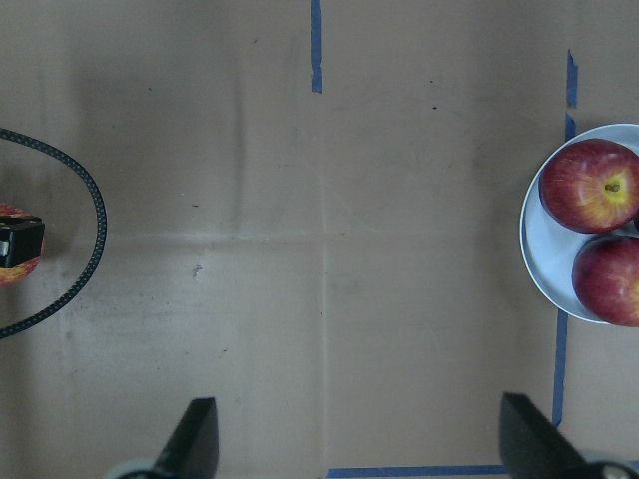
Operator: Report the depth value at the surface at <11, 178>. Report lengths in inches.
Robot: Roughly 16.7in from the viewpoint.
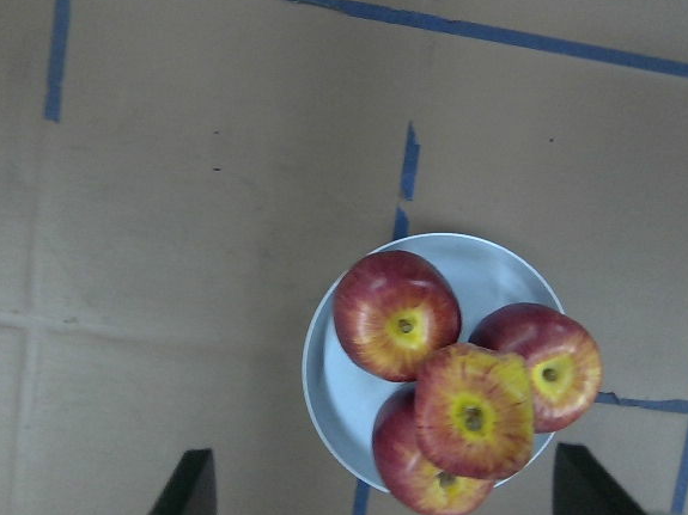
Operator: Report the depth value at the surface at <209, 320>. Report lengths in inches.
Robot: Roughly 14.7in from the viewpoint.
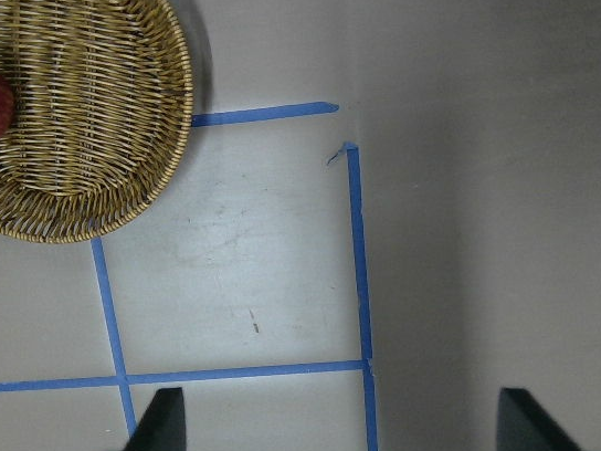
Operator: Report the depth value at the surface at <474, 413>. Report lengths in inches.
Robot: Roughly 19.3in from the viewpoint.
